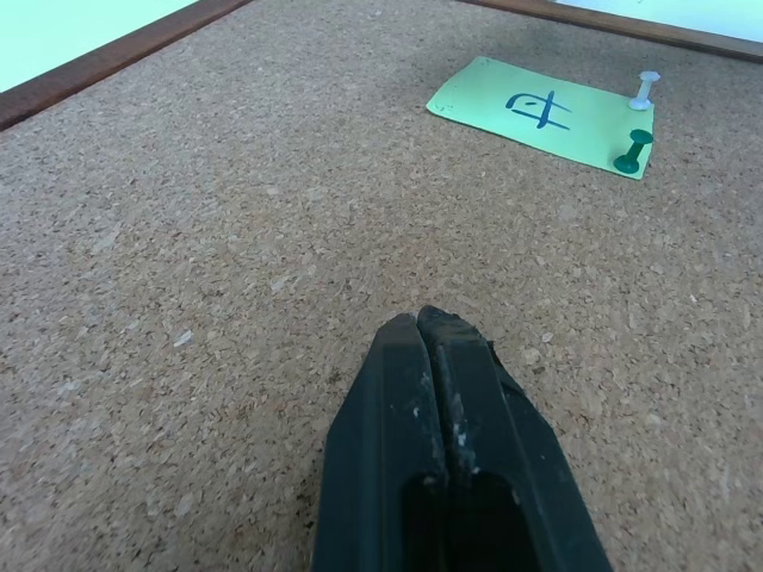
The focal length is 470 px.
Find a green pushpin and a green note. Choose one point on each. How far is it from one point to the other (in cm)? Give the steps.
Green pushpin: at (626, 163), depth ≈ 14.9 cm
Green note: at (581, 124), depth ≈ 16.8 cm
Offset in the image plane ≈ 2.0 cm
Depth offset = 16.8 - 14.9 = 1.9 cm
Total distance = √(offset in the image plane² + depth offset²) = √(2.0² + 1.9²) = 2.8 cm
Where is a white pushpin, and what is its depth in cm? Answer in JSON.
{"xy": [639, 101], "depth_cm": 17.4}
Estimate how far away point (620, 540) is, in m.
0.08
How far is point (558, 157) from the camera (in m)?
0.15
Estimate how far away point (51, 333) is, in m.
0.10
